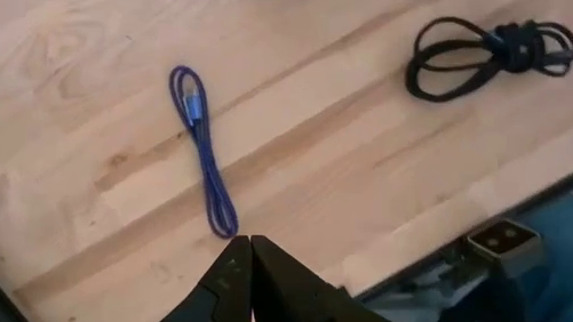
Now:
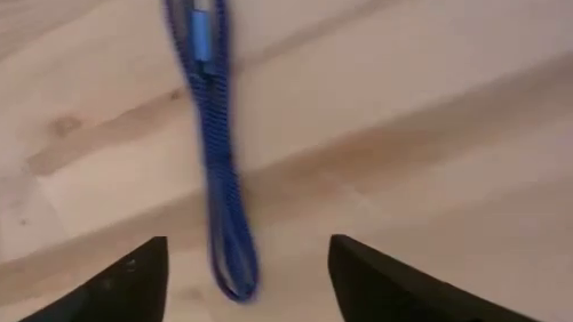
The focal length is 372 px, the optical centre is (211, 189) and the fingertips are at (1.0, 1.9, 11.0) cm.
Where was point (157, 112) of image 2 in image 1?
[169, 145]
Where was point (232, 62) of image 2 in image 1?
[209, 116]
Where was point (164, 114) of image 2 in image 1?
[173, 146]
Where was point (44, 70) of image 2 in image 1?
[103, 131]
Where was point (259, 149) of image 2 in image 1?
[226, 156]
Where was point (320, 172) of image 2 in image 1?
[257, 163]
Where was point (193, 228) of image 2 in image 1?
[197, 205]
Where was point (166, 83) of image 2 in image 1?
[174, 130]
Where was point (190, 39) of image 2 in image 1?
[187, 108]
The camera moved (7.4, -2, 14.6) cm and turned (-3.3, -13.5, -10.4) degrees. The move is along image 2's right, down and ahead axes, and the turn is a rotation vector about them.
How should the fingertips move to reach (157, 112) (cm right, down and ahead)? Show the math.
In image 1: (169, 145)
Lens distortion: small
Corrected for the turn = (169, 145) rotated by (3.3, 13.5, 10.4) degrees = (267, 124)
Disparity in x = 267 - 157 = 110 px
Pixels from centre = 267 - 211 = 56 px
Depth = (focal length · move right - pixels from centre · move ahead) / disparity = (372 · 7.4 - 56 · 14.6) / 110 = (2752.8 - 817.6) / 110 = 1935.2 / 110 = 17.6 cm
Right of the camera = (x - centre x) · depth / focal length = (157 - 211) · 17.6 / 372 = -2.6 cm
Down from the camera = (y - centre y) · depth / focal length = (112 - 189) · 17.6 / 372 = -3.6 cm
From the fingertips = (right, down, depth) - fingertips = (-2.6, -3.6, 17.6) - (1.0, 1.9, 11.0) = (-3.6, -5.5, 6.6) cm
Between the fingers? no
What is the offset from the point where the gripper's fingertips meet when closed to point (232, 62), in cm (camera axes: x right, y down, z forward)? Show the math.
In image 1: (209, 116)
Lens distortion: small
Corrected for the turn = (209, 116) rotated by (3.3, 13.5, 10.4) degrees = (314, 100)
Disparity in x = 314 - 232 = 82 px
Pixels from centre = 314 - 211 = 103 px
Depth = (focal length · move right - pixels from centre · move ahead) / disparity = (372 · 7.4 - 103 · 14.6) / 82 = (2752.8 - 1503.8) / 82 = 1249 / 82 = 15.2 cm
Right of the camera = (x - centre x) · depth / focal length = (232 - 211) · 15.2 / 372 = 0.9 cm
Down from the camera = (y - centre y) · depth / focal length = (62 - 189) · 15.2 / 372 = -5.2 cm
From the fingertips = (right, down, depth) - fingertips = (0.9, -5.2, 15.2) - (1.0, 1.9, 11.0) = (-0.1, -7.1, 4.2) cm
Between the fingers? no
